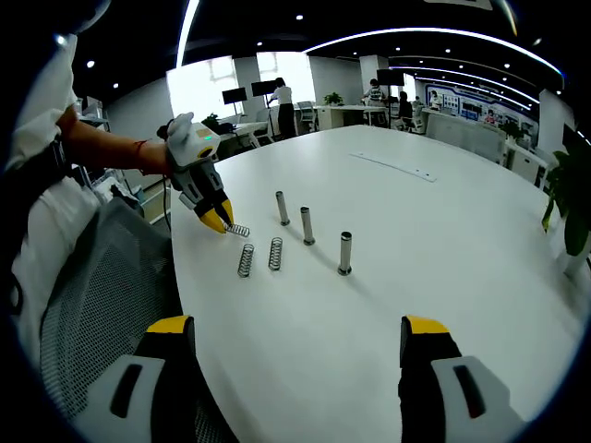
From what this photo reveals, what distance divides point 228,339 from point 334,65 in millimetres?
6737

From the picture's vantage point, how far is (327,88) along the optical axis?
4656 mm

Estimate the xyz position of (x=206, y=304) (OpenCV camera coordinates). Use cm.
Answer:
(-11.9, 9.7, 21.7)

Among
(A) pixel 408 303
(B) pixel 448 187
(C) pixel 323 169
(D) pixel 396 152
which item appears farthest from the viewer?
(D) pixel 396 152

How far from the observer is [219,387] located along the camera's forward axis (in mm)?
131

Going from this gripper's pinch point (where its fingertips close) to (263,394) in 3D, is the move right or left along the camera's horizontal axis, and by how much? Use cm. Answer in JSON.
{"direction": "left", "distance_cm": 3.6}

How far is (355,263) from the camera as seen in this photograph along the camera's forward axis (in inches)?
9.59

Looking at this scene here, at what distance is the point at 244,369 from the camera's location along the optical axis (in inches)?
5.85

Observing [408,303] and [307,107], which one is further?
[307,107]

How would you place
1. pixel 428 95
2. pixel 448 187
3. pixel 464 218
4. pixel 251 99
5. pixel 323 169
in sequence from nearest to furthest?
1. pixel 464 218
2. pixel 448 187
3. pixel 323 169
4. pixel 251 99
5. pixel 428 95

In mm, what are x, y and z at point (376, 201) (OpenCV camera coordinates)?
(149, -52, 354)

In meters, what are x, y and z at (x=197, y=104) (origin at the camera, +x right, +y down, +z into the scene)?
(-2.296, -2.791, 3.288)

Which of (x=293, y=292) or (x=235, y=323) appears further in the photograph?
(x=293, y=292)

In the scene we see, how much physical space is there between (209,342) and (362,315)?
6.74 inches

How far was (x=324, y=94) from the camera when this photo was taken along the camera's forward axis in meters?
4.73

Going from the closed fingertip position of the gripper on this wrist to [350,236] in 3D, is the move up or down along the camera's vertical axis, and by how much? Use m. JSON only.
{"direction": "up", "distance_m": 0.053}

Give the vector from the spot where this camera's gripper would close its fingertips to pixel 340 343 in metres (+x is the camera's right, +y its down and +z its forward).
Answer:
(0.036, 0.051, 0.038)

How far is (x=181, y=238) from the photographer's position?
344 mm

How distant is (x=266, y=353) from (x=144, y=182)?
15.944ft

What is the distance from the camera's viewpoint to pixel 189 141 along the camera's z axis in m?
0.22

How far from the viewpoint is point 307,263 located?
256 mm

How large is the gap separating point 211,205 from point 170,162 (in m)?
0.10

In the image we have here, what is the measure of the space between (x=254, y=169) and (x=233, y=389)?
1.945 feet

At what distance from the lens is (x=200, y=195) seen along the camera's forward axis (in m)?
0.28

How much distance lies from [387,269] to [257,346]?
0.18 m

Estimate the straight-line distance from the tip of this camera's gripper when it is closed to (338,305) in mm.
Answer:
86

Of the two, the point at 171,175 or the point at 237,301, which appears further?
the point at 171,175
